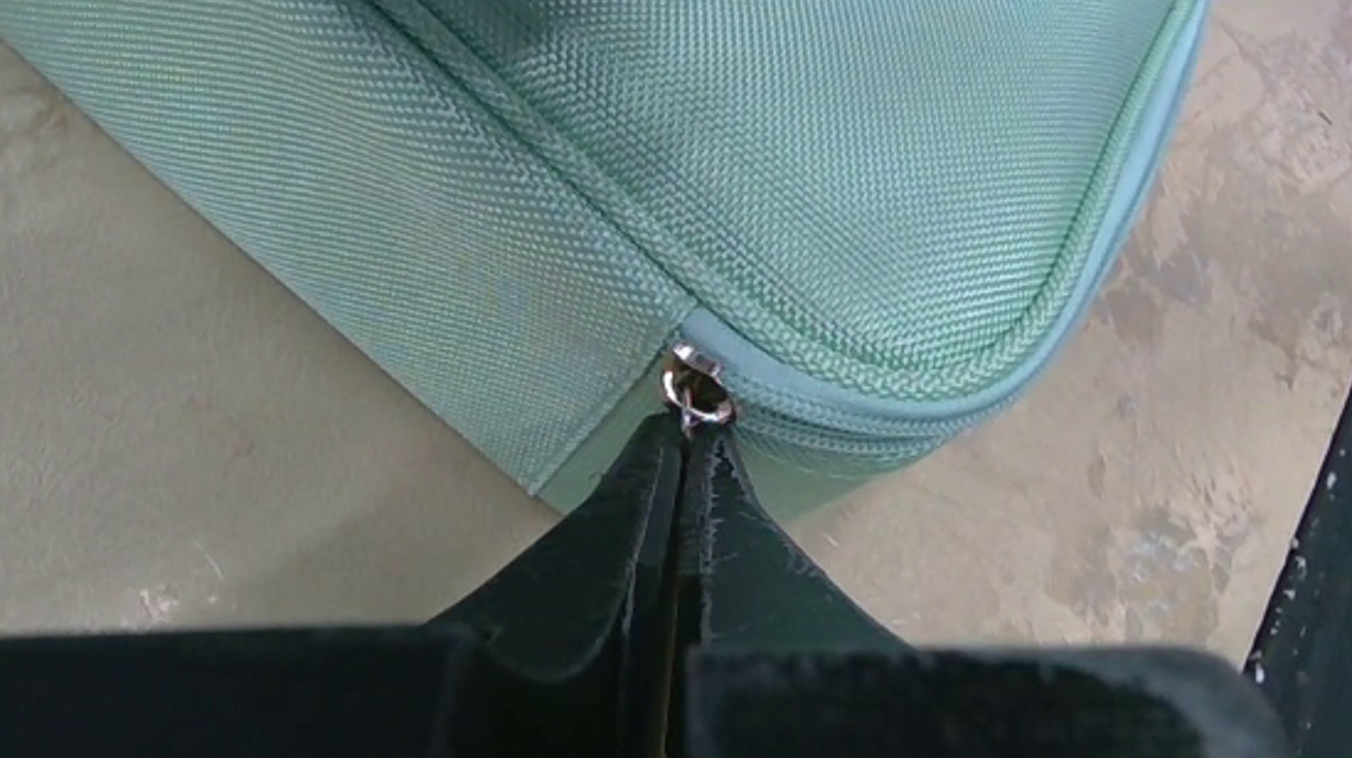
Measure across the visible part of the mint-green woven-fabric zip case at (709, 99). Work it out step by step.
True size ≈ 22.3 cm
Edge pixels: (75, 99), (1178, 99)
Size in the image = 1178 − 75 = 1103 px
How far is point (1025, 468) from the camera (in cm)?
26.9
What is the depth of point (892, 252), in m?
0.15
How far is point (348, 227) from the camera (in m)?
0.16
